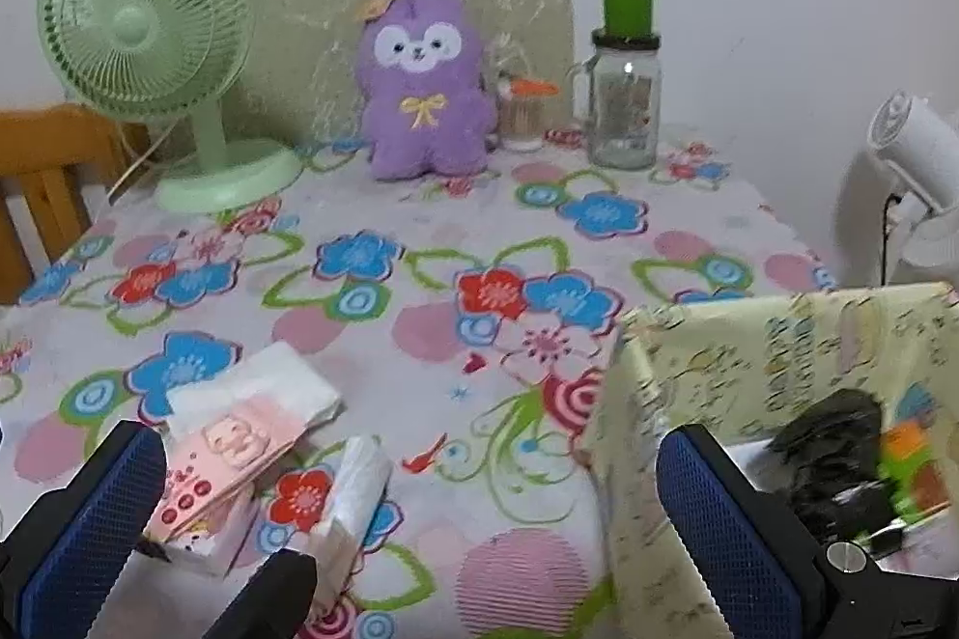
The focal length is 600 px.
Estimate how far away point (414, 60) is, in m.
0.584
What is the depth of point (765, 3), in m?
0.604
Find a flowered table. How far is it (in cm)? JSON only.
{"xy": [415, 622], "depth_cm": 21.8}
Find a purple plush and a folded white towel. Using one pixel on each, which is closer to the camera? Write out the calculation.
Purple plush: at (425, 86), depth ≈ 57.9 cm
Folded white towel: at (260, 382), depth ≈ 32.1 cm
Compare the depths: 32.1 < 57.9
Closer: folded white towel
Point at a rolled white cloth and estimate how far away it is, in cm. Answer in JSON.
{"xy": [352, 506], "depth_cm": 24.9}
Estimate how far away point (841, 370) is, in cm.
23.2
